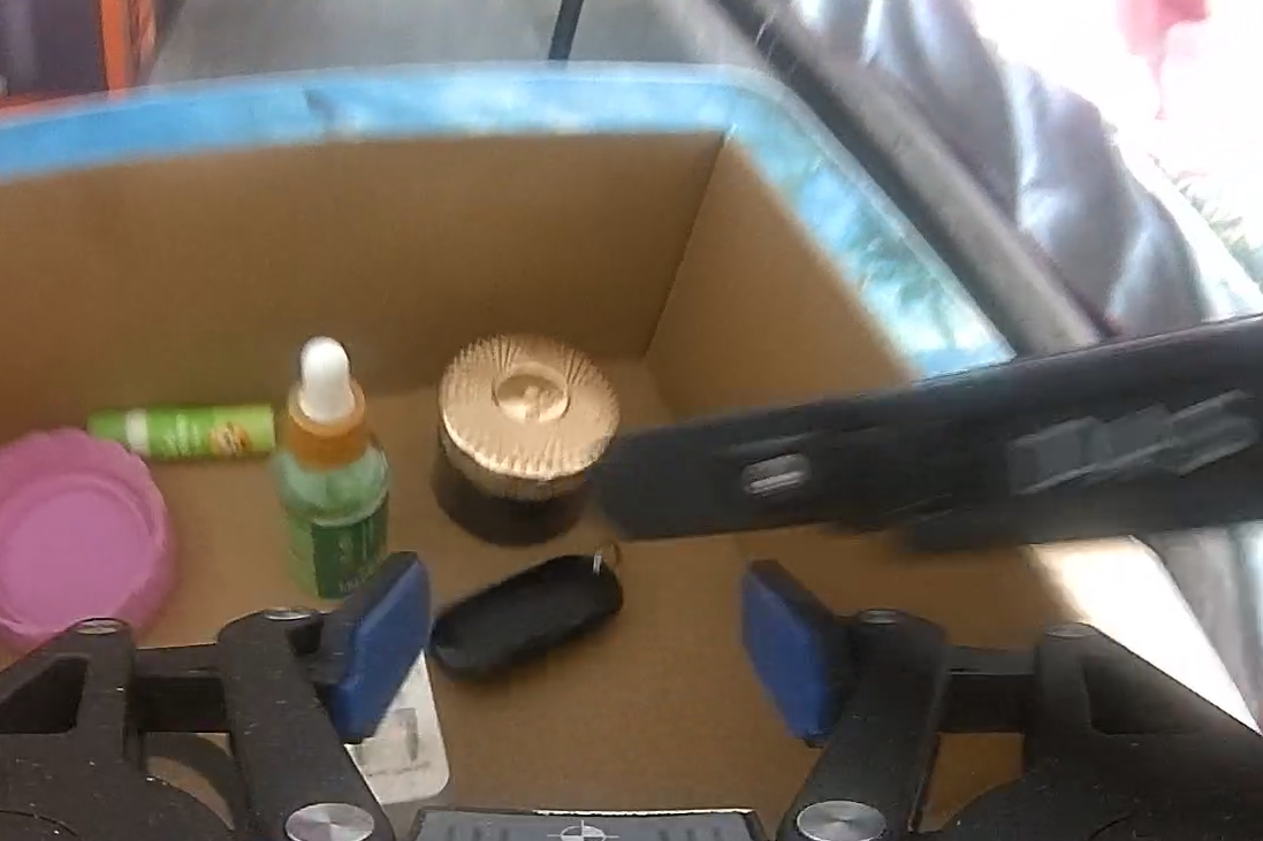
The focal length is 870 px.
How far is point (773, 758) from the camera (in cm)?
23.9
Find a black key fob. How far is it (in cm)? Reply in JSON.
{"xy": [527, 614], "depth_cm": 24.5}
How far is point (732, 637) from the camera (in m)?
0.265
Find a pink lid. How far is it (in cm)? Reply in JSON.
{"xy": [60, 536], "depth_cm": 21.8}
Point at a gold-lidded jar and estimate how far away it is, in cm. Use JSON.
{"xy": [525, 437], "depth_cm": 24.8}
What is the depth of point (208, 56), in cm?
123.3
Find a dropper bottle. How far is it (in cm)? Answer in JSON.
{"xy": [332, 488], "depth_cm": 20.7}
